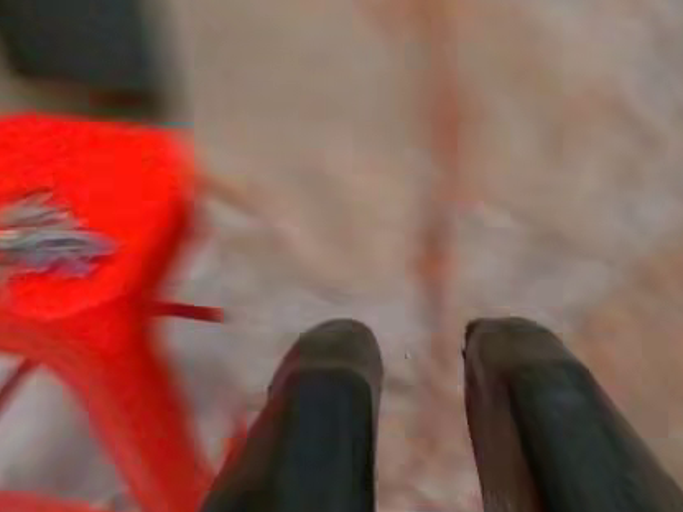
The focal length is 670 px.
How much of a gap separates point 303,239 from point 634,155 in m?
0.20

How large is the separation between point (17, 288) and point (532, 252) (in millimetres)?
410

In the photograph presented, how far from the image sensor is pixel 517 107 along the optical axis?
33.1 centimetres

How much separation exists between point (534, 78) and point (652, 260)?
5.43 inches

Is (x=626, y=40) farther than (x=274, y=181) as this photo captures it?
No

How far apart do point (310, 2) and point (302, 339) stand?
26.4 cm

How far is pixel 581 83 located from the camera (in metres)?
0.32

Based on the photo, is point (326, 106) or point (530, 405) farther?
point (326, 106)

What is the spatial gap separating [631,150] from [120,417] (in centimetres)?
48.4

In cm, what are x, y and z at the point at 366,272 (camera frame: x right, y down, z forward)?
(1.6, 1.1, 42.2)

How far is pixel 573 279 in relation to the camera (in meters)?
0.40

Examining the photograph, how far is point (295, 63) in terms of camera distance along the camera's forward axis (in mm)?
340

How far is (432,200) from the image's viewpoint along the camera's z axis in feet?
1.24

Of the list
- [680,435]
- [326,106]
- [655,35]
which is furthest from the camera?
[680,435]

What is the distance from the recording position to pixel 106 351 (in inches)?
22.00

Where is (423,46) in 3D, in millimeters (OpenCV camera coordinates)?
(40, -100, 321)

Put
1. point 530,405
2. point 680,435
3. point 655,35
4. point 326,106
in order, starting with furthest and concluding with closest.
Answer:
point 680,435
point 326,106
point 655,35
point 530,405

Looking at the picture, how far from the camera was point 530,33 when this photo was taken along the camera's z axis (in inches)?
12.05

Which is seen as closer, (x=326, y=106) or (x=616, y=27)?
(x=616, y=27)

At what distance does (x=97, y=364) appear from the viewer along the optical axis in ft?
1.84

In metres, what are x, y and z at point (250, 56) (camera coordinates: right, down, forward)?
(-0.044, -0.099, 0.342)

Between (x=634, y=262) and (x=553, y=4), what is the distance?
0.535 feet

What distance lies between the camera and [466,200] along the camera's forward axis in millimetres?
373
